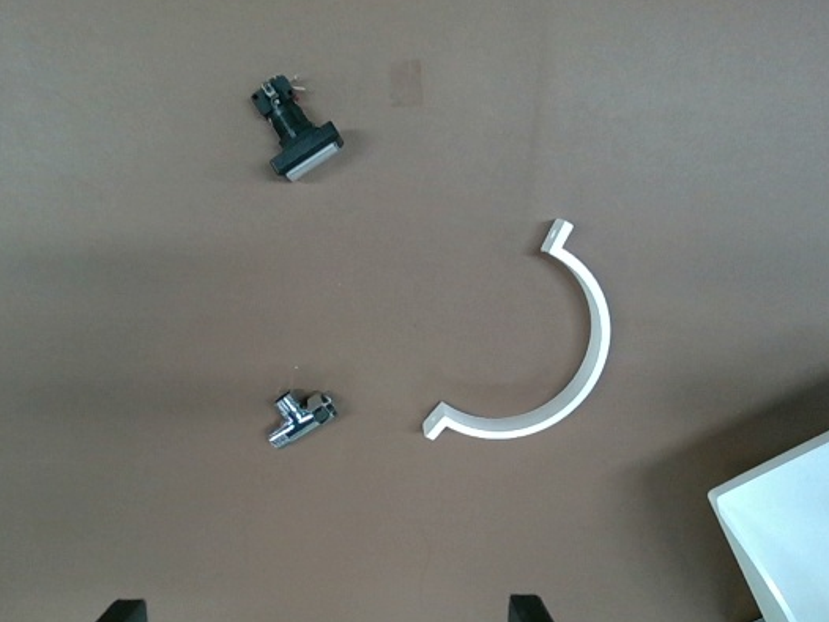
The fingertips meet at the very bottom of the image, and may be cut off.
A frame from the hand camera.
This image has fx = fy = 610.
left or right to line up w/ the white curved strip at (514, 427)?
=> right
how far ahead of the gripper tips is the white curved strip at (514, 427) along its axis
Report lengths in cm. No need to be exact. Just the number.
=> 33
